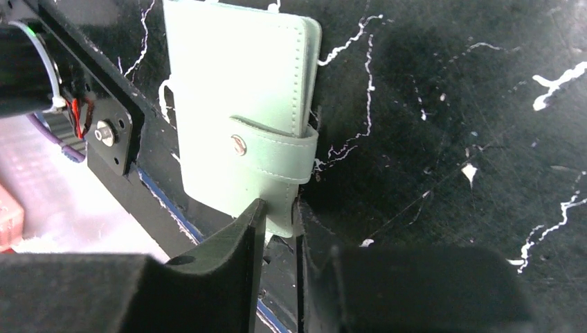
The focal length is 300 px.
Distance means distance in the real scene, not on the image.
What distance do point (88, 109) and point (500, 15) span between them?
0.859 feet

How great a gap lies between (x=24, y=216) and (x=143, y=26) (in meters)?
0.534

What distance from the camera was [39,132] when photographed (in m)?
0.317

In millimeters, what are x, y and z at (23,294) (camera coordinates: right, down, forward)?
(-28, 13, 31)

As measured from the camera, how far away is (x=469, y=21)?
0.089 metres

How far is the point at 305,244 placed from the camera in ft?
0.286

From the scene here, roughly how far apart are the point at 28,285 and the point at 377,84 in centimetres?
10.8

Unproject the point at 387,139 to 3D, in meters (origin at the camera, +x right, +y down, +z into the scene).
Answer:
(0.036, -0.012, 0.116)

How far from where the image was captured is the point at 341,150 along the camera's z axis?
129 millimetres

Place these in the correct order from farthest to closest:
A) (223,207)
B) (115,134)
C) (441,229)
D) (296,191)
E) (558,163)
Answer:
(115,134) → (223,207) → (296,191) → (441,229) → (558,163)

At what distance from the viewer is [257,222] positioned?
11.0cm

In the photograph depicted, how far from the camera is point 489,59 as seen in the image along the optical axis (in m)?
0.090

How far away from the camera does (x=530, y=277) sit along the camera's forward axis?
107 millimetres

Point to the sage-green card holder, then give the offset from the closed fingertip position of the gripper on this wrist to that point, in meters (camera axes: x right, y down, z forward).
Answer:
(235,104), offset (-0.018, -0.046, -0.016)

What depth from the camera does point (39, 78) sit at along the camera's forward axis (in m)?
0.209

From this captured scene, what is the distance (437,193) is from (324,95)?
0.058m

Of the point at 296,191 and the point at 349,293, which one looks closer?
the point at 349,293

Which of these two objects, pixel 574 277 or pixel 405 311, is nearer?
pixel 405 311
